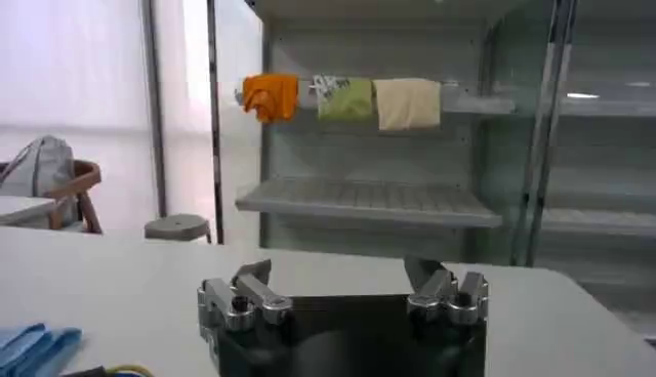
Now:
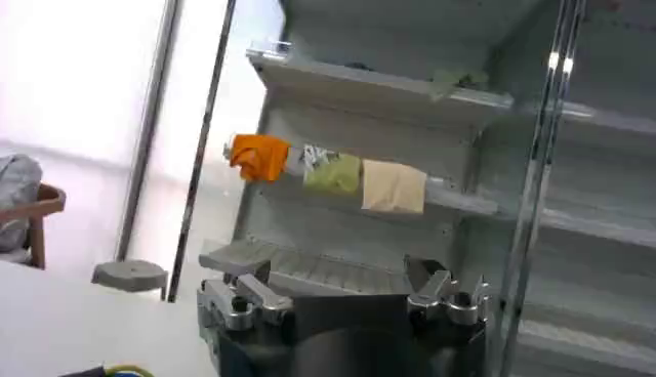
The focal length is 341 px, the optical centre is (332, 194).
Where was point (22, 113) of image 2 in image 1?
[31, 94]
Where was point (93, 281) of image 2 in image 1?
[146, 236]
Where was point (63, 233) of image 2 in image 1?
[107, 200]
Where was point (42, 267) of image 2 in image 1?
[99, 233]
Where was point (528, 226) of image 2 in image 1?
[547, 121]
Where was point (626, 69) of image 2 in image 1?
out of view
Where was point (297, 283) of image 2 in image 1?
[329, 209]
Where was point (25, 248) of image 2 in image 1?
[80, 219]
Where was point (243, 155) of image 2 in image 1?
[255, 97]
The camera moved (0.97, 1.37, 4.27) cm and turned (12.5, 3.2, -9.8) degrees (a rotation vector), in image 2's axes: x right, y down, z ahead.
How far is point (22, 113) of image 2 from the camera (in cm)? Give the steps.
Same point in image 1: (31, 94)
Lens distortion: small
Corrected for the turn = (31, 94) rotated by (-12.5, -3.2, 9.8) degrees = (29, 118)
Shift in x = 29 - 22 = 7 px, too small to triangulate
Estimated depth ~ 189.6 cm
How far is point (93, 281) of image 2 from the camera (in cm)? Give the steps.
Same point in image 1: (146, 236)
Lens distortion: small
Corrected for the turn = (146, 236) rotated by (-12.5, -3.2, 9.8) degrees = (100, 280)
Shift in x = 100 - 93 = 7 px, too small to triangulate
Estimated depth ~ 146.1 cm
